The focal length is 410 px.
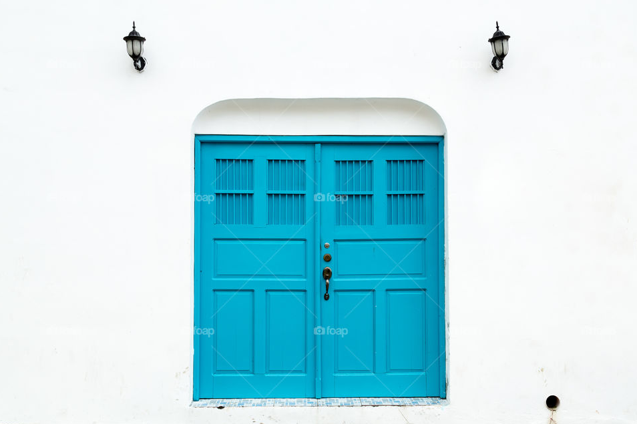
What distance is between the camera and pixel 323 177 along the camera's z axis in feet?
10.2

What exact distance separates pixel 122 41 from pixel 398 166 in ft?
7.25

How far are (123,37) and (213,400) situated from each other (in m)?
2.72

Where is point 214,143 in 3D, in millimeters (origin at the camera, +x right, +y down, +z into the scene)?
(-795, -526, 3087)

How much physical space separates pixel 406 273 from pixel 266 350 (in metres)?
1.21

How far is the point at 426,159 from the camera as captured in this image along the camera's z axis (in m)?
3.11

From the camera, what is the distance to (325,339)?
3.07 meters

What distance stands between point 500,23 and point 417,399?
283 centimetres

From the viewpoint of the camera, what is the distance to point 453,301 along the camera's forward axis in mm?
2906

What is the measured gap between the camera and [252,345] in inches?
121

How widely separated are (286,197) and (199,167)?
0.69m

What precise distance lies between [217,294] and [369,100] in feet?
6.05

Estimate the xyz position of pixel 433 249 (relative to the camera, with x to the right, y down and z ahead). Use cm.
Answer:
(88, 28, 310)

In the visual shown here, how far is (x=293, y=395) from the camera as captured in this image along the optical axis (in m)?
3.06

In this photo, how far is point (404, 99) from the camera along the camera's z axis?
293 cm

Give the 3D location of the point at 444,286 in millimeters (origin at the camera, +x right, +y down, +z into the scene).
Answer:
(944, 559, 3047)

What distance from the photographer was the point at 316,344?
305cm

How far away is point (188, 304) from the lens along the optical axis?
2883mm
